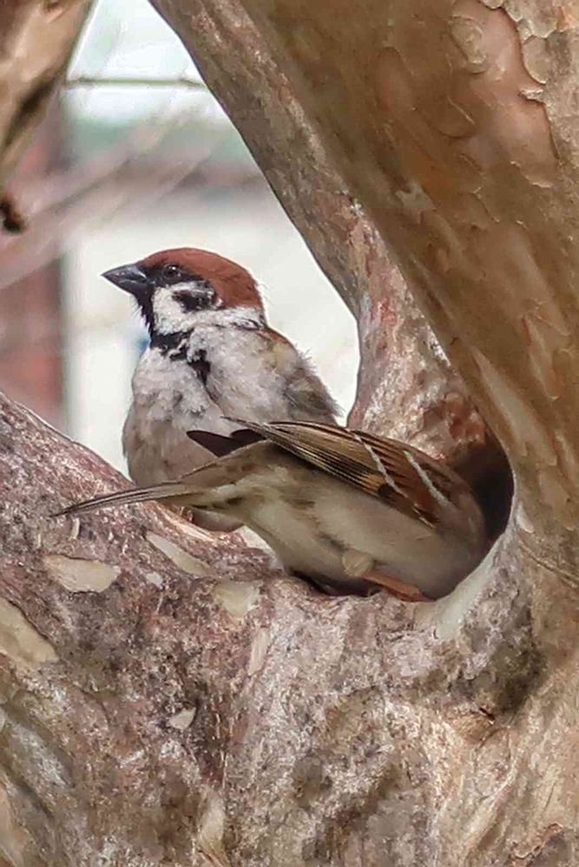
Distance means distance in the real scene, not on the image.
A straight line from the spot at pixel (35, 438) to the spot at pixel (63, 497) would be 0.019 m long.
The bird seen at (335, 506) appears at a camera distance of 0.557 m.
In terms of distance to the camera, between the spot at pixel (50, 594) and the spot at pixel (299, 172) the larger belongs to the spot at pixel (299, 172).
The spot at pixel (35, 438) has a depth from the camera of 0.544 m.
